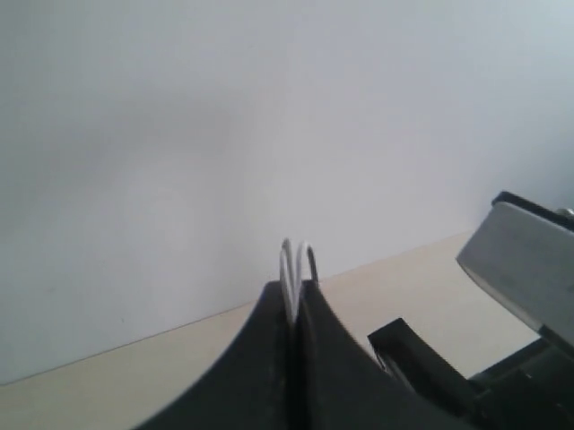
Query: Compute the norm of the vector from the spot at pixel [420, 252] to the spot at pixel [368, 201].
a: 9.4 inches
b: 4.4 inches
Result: a
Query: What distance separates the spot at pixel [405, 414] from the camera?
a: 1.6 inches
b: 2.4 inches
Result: b
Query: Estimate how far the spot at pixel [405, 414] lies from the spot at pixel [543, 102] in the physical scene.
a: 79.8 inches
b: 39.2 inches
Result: b
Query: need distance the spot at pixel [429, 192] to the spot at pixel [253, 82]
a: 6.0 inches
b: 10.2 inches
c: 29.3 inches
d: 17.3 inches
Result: d
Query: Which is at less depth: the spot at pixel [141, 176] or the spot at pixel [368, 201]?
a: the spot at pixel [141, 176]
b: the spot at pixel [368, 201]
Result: a
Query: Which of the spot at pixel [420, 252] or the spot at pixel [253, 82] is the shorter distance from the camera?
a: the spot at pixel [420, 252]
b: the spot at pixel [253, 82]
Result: b
